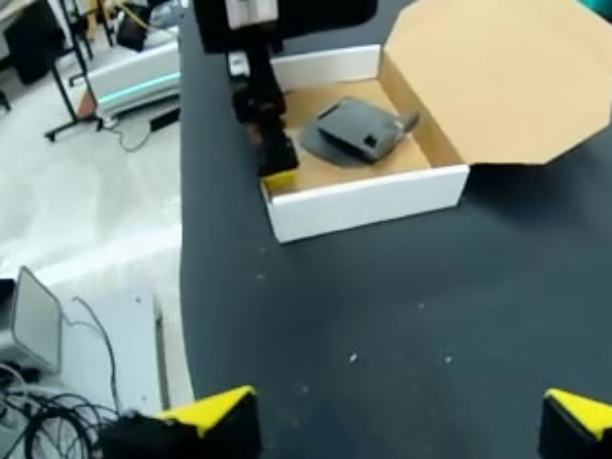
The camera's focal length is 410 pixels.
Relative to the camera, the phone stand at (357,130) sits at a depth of 13.1 in.
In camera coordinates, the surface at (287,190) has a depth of 12.0 in.
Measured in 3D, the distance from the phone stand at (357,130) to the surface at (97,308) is 39.9 in.
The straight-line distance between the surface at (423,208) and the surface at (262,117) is 5.4 in.
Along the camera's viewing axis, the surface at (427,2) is 14.3 in out.
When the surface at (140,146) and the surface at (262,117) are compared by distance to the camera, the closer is the surface at (262,117).
